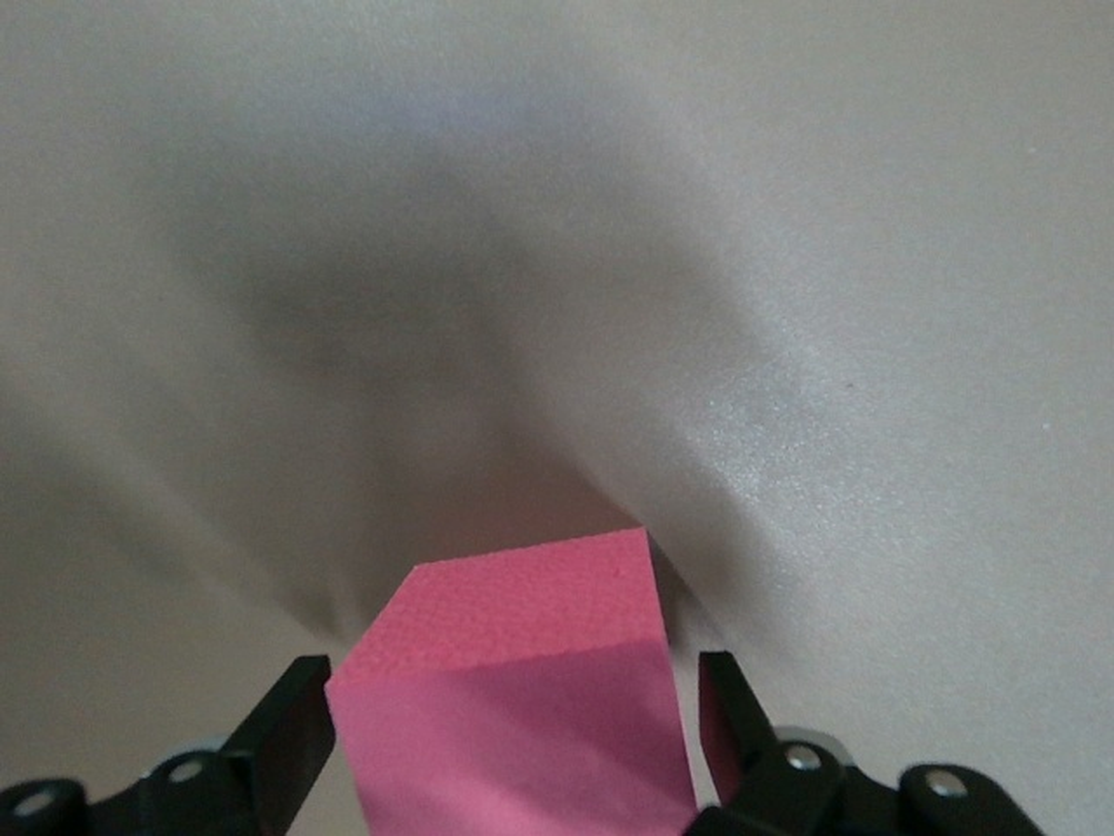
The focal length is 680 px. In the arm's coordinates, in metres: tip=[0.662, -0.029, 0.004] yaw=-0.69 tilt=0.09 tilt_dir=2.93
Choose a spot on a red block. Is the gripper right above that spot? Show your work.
Red block: at (514, 697)
Spot straight below the gripper: (516, 666)
Gap right in the picture ≈ 0.007 m
Gap up in the picture ≈ 0.024 m, after correcting for the viewing angle (in raw pixels, the point is below the landing spot)
Picture right, in the arm's axes = (cos(yaw), sin(yaw)) = (cos(-0.69), sin(-0.69)) = (0.771, -0.637)
Picture up, in the arm's axes = (-sin(yaw), cos(yaw)) = (0.637, 0.771)
Move = gap right × picture right + gap up × picture up = 0.007 × (0.771, -0.637) + 0.024 × (0.637, 0.771) = (0.021, 0.014) m
Target = tip + move = (0.662, -0.029) + (0.021, 0.014) = (0.683, -0.015) m
Distance to move = √(0.021² + 0.014²) = 0.025 m
Lined up (within 0.02 m)? 0.025 ≥ 0.02, so no
